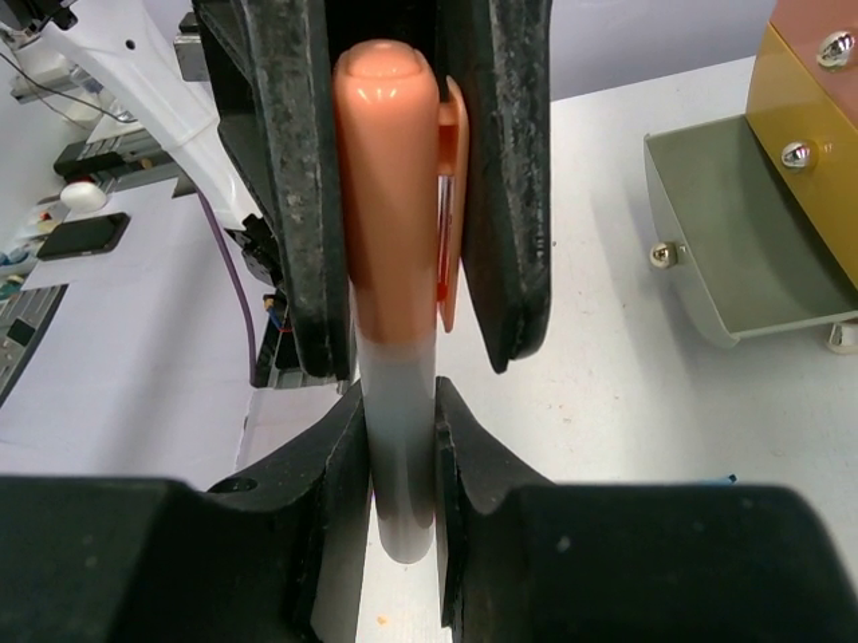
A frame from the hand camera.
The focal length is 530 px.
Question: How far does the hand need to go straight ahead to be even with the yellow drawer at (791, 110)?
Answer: Looking down the gripper's axis, the fingertips are behind the yellow drawer at (791, 110) by 27.1 cm.

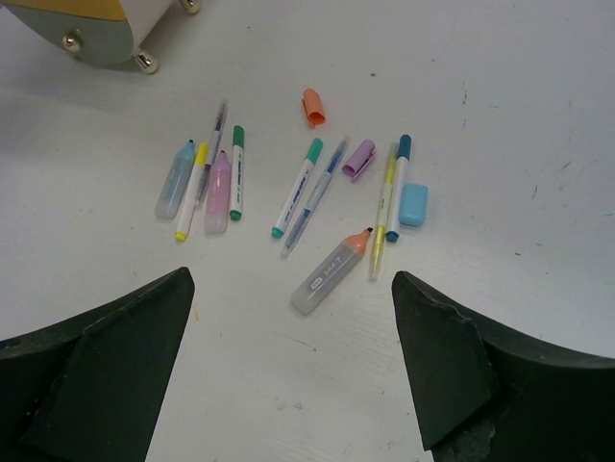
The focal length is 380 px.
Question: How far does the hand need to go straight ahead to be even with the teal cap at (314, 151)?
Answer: Looking down the gripper's axis, the fingertips are behind the teal cap at (314, 151) by 25.5 cm.

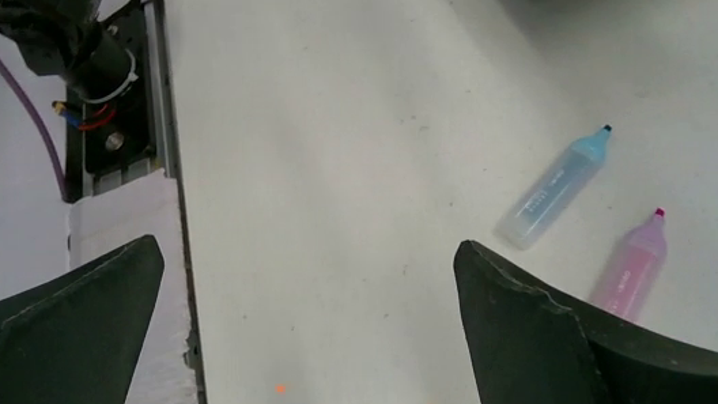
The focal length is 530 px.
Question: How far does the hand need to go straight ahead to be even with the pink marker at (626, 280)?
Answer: Looking down the gripper's axis, the fingertips are behind the pink marker at (626, 280) by 7.3 cm.

